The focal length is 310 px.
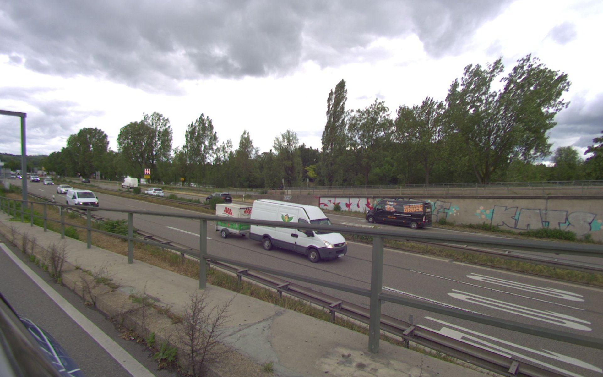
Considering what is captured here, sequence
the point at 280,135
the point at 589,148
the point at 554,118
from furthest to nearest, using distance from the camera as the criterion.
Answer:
the point at 280,135
the point at 554,118
the point at 589,148

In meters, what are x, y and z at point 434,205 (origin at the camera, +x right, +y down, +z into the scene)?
(11.95, 1.55, 27.26)

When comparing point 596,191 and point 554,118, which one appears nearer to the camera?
point 596,191

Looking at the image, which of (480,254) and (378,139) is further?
(378,139)

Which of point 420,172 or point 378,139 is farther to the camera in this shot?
point 420,172

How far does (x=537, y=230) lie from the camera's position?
2657cm

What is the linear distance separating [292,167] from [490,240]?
44159mm

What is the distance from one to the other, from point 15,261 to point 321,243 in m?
12.5

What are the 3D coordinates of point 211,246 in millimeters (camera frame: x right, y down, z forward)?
(-4901, 3297, 17930)

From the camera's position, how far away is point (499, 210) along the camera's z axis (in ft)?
93.6

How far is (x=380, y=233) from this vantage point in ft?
66.3

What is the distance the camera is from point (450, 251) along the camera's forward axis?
58.6 ft

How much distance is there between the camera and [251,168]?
72.7 m

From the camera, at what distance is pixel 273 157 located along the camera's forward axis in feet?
228

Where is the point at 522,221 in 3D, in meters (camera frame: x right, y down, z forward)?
(19.75, 2.93, 27.38)

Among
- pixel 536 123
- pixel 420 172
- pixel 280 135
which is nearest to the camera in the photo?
pixel 536 123

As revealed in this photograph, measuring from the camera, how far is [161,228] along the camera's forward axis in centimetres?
2332

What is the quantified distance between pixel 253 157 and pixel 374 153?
3876 cm

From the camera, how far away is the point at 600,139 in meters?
31.4

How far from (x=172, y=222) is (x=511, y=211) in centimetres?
2978

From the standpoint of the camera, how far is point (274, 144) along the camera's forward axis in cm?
6488

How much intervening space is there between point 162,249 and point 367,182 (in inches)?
1455

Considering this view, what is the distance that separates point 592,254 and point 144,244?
2744 cm
